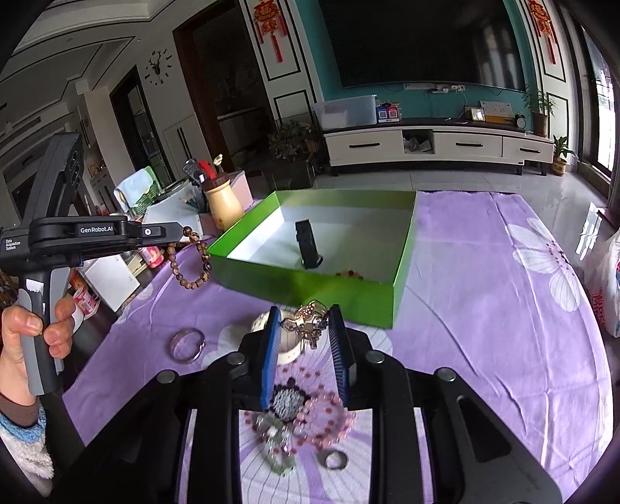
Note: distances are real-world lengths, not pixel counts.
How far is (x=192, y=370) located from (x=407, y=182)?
168.2 cm

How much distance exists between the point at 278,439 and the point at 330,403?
63 millimetres

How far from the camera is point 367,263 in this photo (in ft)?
1.120

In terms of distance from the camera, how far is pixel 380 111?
1.535 m

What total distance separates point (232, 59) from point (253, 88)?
71.2cm

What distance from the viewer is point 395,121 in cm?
154.8

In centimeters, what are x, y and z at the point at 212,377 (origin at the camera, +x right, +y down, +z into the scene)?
(-3.2, 4.2, 6.8)

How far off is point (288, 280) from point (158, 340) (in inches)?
9.54

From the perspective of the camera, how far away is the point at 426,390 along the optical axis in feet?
0.214

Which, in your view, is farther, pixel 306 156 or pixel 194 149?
pixel 194 149

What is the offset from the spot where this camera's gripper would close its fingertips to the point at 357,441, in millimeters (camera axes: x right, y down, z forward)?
(44, 130, 29)

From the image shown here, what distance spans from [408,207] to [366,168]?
5.314ft

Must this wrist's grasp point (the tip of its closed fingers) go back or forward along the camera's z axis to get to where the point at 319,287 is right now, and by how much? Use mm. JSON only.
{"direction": "forward", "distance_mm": 123}

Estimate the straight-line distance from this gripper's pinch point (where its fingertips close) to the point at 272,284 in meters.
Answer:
0.172

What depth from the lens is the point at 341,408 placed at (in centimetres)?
19.0

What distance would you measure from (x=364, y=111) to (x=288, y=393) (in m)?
1.823

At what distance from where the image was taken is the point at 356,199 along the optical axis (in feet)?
1.295

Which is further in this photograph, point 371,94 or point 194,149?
point 194,149

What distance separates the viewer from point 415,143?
62.21 inches

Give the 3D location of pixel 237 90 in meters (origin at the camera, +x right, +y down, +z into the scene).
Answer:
(-1.179, -2.746, 3.267)

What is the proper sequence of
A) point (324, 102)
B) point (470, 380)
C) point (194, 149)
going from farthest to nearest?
point (194, 149) > point (324, 102) > point (470, 380)

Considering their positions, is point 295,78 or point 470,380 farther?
point 295,78

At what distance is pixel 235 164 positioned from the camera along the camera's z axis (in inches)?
117.67

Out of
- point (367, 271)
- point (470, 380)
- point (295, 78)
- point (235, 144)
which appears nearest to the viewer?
point (470, 380)

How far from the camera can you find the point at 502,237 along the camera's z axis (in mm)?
301

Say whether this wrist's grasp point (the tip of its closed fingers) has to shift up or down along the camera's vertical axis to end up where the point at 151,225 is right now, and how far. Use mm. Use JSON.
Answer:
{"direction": "up", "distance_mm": 60}

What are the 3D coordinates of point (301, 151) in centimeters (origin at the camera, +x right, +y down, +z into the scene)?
(-4.6, -87.1, 194.7)
